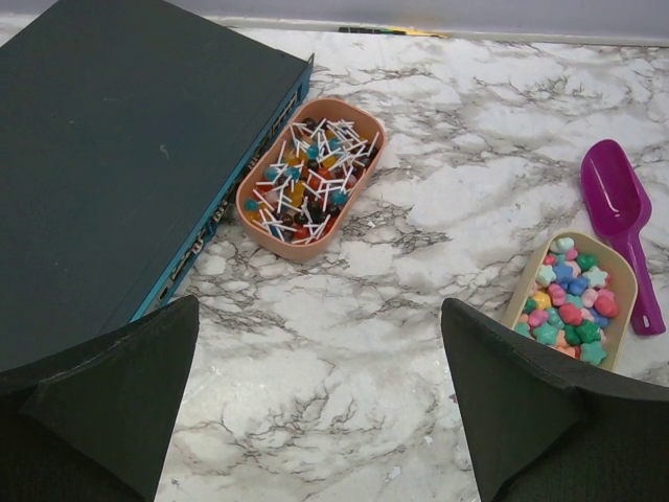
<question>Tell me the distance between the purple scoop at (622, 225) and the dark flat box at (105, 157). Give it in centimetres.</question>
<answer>around 55.4 centimeters</answer>
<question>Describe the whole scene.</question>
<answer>A white marble-patterned surface with grey veins holds a large dark box on the left and a peach-coloured container full of lollipops next to it. On the right are a cream container of colourful star-shaped and rounded pieces and a purple scoop. Two dark gripper fingers reach in from the bottom of the view.</answer>
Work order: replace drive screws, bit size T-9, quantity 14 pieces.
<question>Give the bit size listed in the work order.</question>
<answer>The bit size listed is T-9.</answer>
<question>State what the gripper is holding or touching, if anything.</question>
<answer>Nothing, it appears empty.</answer>
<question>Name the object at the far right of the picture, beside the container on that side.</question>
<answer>It is a purple plastic scoop.</answer>
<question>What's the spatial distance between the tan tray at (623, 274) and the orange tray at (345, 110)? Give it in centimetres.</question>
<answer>around 35.1 centimeters</answer>
